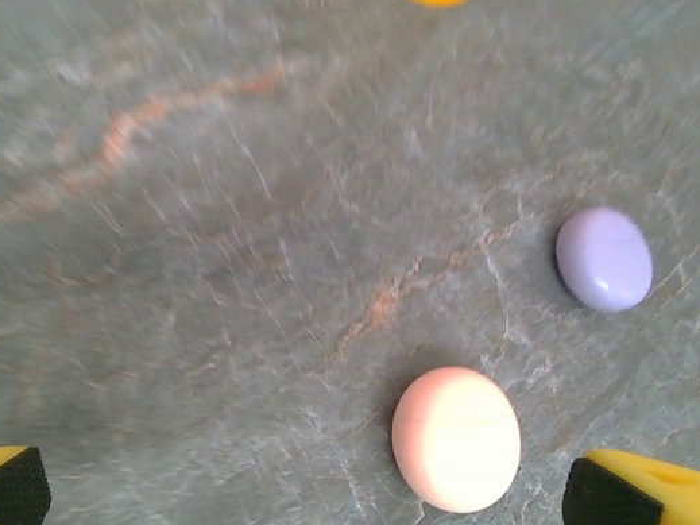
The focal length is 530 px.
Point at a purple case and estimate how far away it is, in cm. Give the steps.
Location: (604, 259)
Edge pixels: (580, 213), (628, 308)
Size in pixels = sqrt((628 - 580)^2 + (308 - 213)^2) = 106 px
Actual size ≈ 4.8 cm
Depth = focal length * actual size / size in pixels = 530 * 4.8 / 106 = 24.0 cm
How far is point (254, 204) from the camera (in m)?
0.195
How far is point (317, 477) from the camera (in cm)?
17.7
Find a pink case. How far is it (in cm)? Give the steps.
Location: (456, 439)
Edge pixels: (455, 367), (455, 512)
Size in pixels = 512 - 367 = 145 px
Actual size ≈ 4.8 cm
Depth = focal length * actual size / size in pixels = 530 * 4.8 / 145 = 17.5 cm
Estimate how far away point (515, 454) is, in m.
0.187
